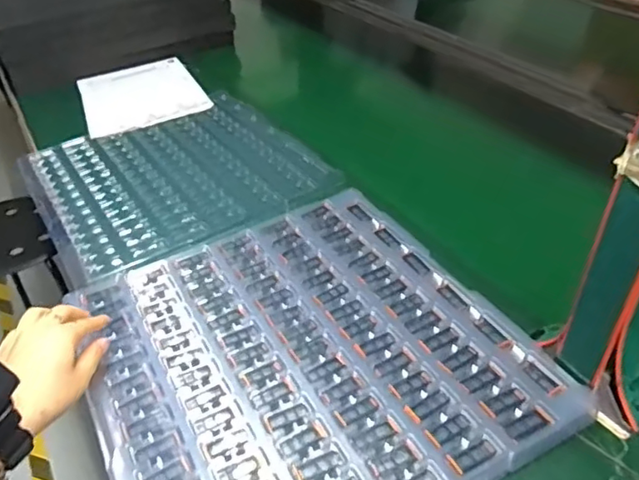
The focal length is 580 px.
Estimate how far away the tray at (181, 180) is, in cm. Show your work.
Edges: (58, 266), (333, 168)
Physical size: about 43.9 cm
Size in pixels = sqrt((333 - 58)^2 + (266 - 168)^2) = 292 px
Depth = focal length * physical size / size in pixels = 580 * 43.9 / 292 = 87.2 cm
